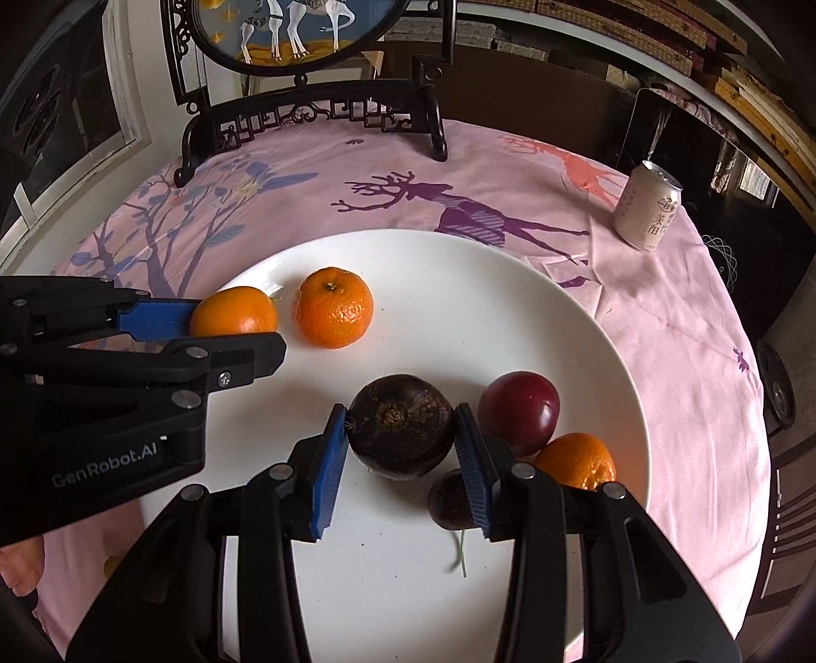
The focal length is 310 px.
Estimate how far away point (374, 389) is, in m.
0.118
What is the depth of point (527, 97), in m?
0.714
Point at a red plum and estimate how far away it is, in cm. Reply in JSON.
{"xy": [518, 413], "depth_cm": 12.3}
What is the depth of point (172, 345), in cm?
7.6
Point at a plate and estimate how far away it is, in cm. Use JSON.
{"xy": [459, 285], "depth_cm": 19.0}
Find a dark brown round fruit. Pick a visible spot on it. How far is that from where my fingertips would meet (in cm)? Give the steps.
Where the fingertips would meet: at (406, 419), depth ≈ 12.9 cm
Dark brown round fruit: at (401, 426), depth ≈ 10.8 cm
Ahead = object depth − fingertip depth = 10.8 − 12.9 = -2.1 cm
Right of the fingertips ≈ -0.2 cm
Down from the fingertips ≈ -0.4 cm
Distance = √(ahead² + right² + down²) = √((-2.1)² + (-0.2)² + (-0.4)²) = 2.1 cm
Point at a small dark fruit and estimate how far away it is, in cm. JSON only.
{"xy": [449, 502], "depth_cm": 11.1}
